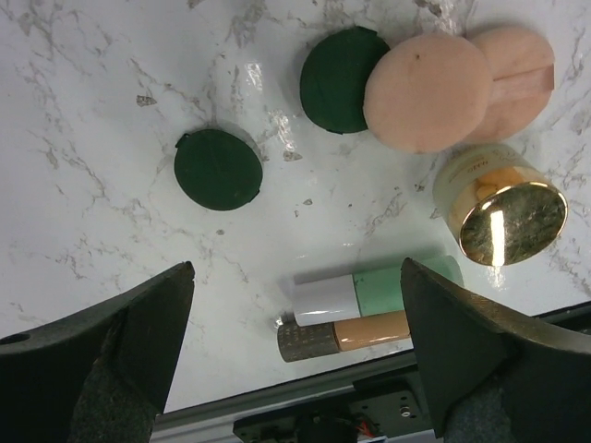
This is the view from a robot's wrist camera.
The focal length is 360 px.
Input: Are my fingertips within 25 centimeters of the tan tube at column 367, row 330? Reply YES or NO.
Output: YES
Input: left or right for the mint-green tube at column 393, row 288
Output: right
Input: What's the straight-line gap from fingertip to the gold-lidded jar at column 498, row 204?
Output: 11.0 centimeters
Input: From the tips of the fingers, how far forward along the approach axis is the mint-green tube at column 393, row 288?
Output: 4.2 centimeters
